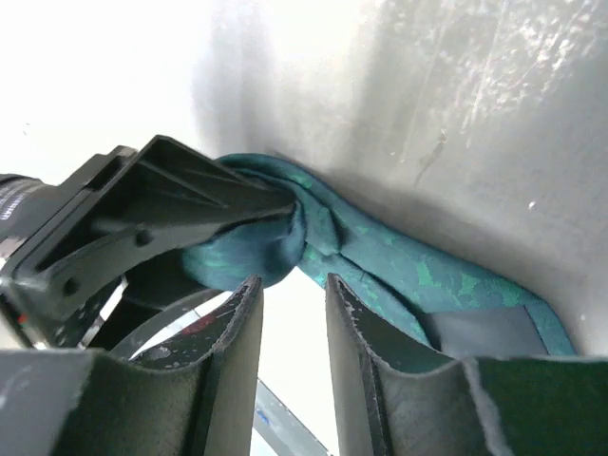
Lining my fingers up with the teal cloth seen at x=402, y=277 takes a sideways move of two inches to the right.
